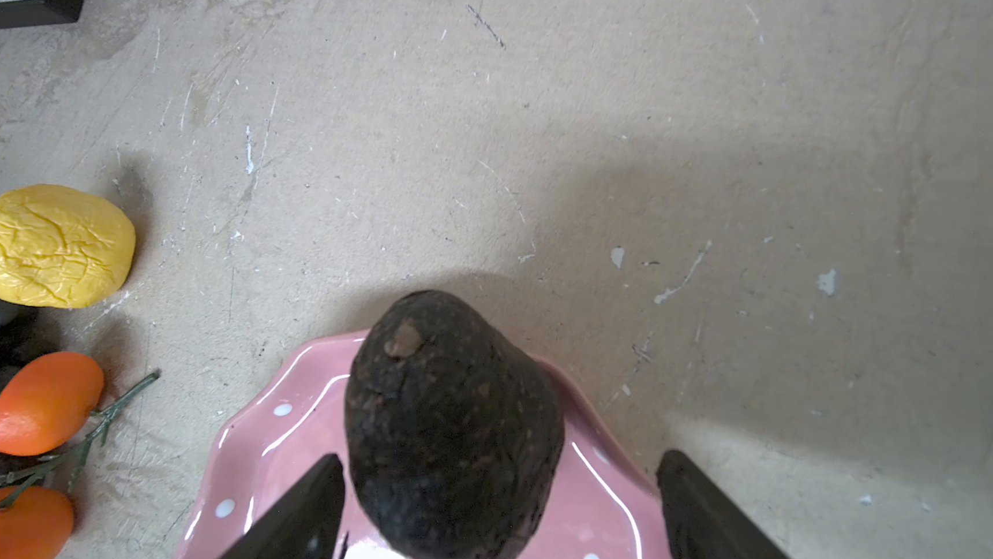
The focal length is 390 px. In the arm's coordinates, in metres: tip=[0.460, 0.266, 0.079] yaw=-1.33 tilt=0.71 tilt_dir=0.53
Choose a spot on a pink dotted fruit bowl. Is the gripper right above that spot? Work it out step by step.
Pink dotted fruit bowl: pixel (597, 551)
Where the gripper would land: (494, 477)
Offset right in the picture ≈ 0.022 m
Offset up in the picture ≈ -0.035 m
Picture right, in the arm's axes = (cos(yaw), sin(yaw)) = (cos(-1.33), sin(-1.33)) = (0.238, -0.971)
Picture up, in the arm's axes = (-sin(yaw), cos(yaw)) = (0.971, 0.238)
Move = offset right * picture right + offset up * picture up = 0.022 * (0.238, -0.971) + (-0.035) * (0.971, 0.238) = (-0.029, -0.030) m
Target = tip + move = (0.460, 0.266) + (-0.029, -0.030) = (0.431, 0.236) m
Distance to move = sqrt((-0.029)^2 + (-0.030)^2) = 0.042 m
Lined up (within 0.02 m)? 0.042 >= 0.02, so no
